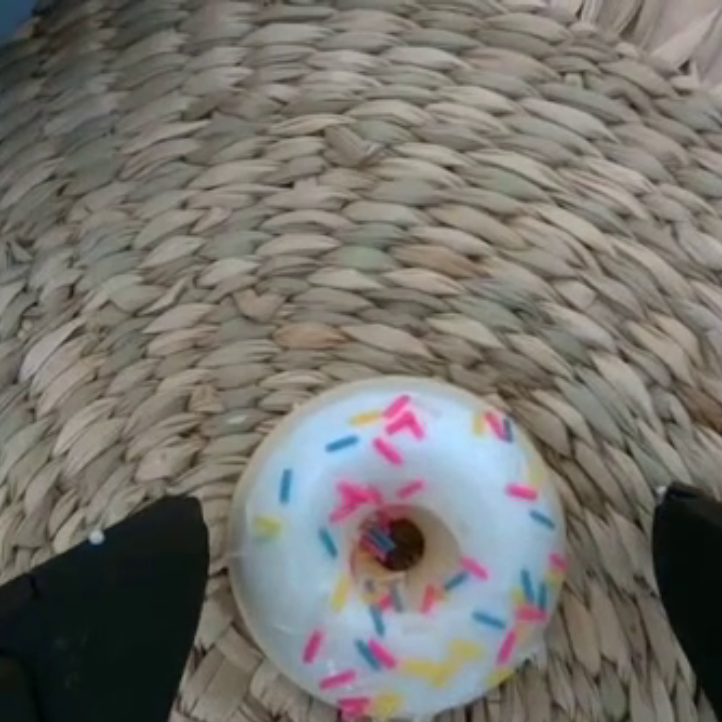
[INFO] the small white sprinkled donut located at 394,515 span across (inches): 1.9
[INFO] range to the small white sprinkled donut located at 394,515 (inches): 3.9
